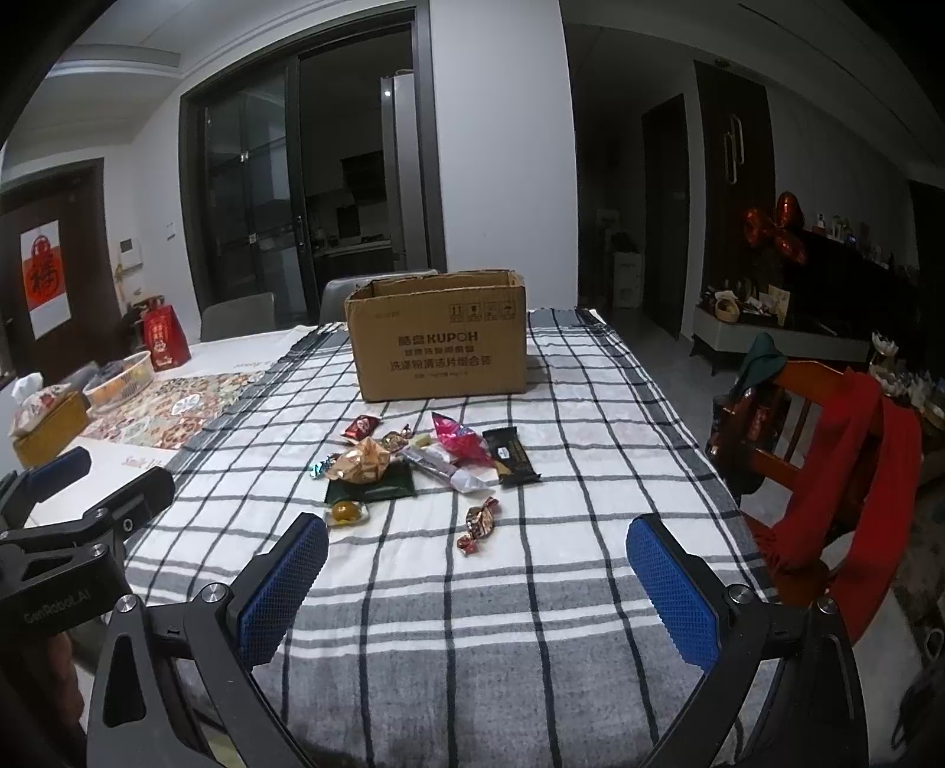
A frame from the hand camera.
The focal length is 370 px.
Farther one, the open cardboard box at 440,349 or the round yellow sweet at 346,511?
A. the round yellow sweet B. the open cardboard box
B.

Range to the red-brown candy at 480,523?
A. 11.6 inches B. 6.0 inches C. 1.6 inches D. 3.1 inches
A.

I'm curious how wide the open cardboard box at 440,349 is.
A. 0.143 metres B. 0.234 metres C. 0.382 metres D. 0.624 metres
B.

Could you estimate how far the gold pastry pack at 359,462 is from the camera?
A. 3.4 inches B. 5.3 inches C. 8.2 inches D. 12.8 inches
D.

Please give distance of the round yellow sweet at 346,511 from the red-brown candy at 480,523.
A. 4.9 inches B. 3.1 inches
A.

